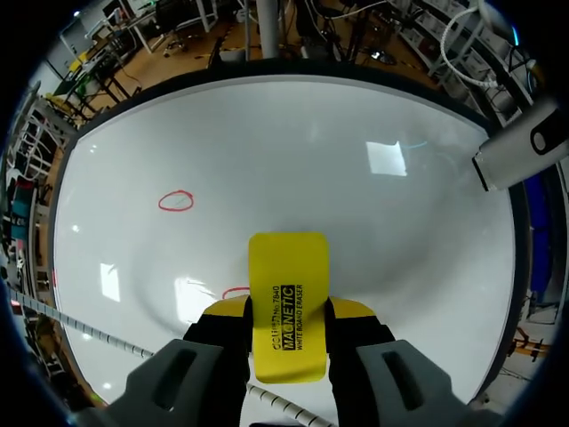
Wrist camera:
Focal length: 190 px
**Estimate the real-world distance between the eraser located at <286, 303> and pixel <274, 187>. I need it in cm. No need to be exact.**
9

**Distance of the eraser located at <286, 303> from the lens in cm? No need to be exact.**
9

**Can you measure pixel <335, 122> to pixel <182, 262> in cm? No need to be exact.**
19

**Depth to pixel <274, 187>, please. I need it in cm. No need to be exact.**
15

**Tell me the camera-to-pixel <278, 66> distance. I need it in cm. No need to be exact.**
18

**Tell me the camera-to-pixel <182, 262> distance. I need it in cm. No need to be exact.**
14

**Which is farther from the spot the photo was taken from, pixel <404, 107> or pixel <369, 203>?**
pixel <404, 107>

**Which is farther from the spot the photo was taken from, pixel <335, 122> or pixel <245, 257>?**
pixel <335, 122>

